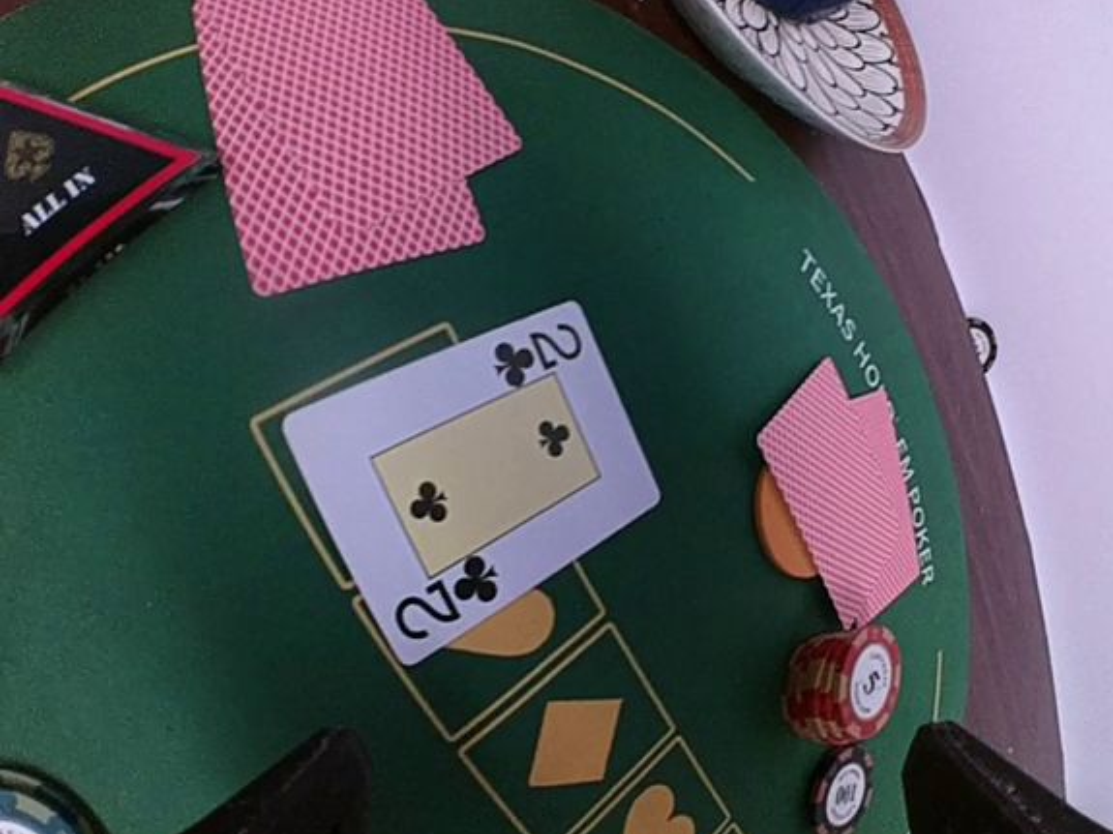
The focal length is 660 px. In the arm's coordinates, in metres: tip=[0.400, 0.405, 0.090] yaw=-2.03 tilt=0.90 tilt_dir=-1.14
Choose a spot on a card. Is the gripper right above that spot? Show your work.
Card: pixel (471, 469)
Going straight down, the gripper lands at: (463, 708)
Offset right in the image ≈ 0.000 m
Offset up in the image ≈ 0.058 m
Image right, in the arm's axes = (cos(yaw), sin(yaw)) = (cos(-2.03), sin(-2.03)) = (-0.443, -0.896)
Image up, in the arm's axes = (-sin(yaw), cos(yaw)) = (0.896, -0.443)
Move = offset right * image right + offset up * image up = 0.000 * (-0.443, -0.896) + 0.058 * (0.896, -0.443) = (0.052, -0.026) m
Goal = tip + move = (0.400, 0.405) + (0.052, -0.026) = (0.452, 0.379) m
Distance to move = sqrt(0.052^2 + (-0.026)^2) = 0.058 m
Lined up (within 0.02 m)? 0.058 >= 0.02, so no
